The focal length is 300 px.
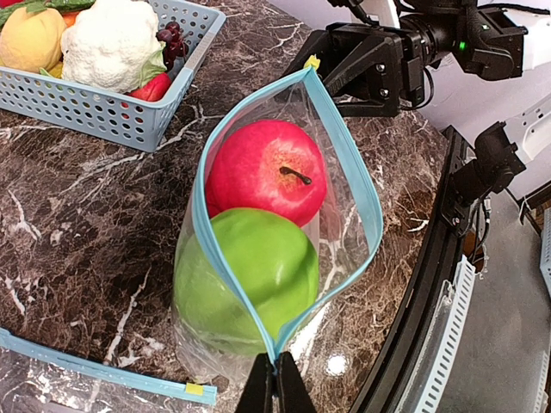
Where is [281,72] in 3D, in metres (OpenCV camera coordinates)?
(0.021, -0.216, 0.439)

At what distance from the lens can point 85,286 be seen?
220 millimetres

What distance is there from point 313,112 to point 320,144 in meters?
0.021

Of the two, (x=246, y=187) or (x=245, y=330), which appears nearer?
(x=245, y=330)

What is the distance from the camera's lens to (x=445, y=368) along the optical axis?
0.298 metres

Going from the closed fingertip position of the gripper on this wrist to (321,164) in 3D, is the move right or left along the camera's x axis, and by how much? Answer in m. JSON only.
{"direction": "right", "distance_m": 0.031}

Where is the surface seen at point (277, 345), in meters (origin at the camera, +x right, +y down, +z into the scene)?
(0.003, 0.046, 0.092)

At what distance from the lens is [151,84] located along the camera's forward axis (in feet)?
0.840

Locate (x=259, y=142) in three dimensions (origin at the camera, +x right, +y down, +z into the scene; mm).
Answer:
(-5, -38, 169)

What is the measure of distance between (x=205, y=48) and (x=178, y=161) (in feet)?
0.416

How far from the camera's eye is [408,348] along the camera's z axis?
297 millimetres

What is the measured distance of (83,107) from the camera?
23.7 centimetres

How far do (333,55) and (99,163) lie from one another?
0.832ft

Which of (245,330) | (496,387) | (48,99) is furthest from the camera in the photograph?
(496,387)

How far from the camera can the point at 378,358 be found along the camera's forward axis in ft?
0.919

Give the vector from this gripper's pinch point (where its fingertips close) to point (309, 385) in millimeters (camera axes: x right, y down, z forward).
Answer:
(37, 116, 154)

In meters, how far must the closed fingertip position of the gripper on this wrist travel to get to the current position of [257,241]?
0.054

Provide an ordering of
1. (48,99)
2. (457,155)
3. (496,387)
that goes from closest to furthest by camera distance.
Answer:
(48,99), (496,387), (457,155)

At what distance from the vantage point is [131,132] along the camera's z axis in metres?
0.266

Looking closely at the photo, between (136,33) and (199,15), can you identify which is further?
(199,15)

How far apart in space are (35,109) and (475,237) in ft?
2.181

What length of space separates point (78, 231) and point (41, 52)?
0.179 metres

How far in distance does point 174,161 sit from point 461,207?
45.5 centimetres

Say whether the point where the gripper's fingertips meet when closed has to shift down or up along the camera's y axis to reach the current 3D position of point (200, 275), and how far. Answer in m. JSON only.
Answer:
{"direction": "up", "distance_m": 0.026}

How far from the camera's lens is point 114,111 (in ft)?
0.800

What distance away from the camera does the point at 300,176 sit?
17.4cm
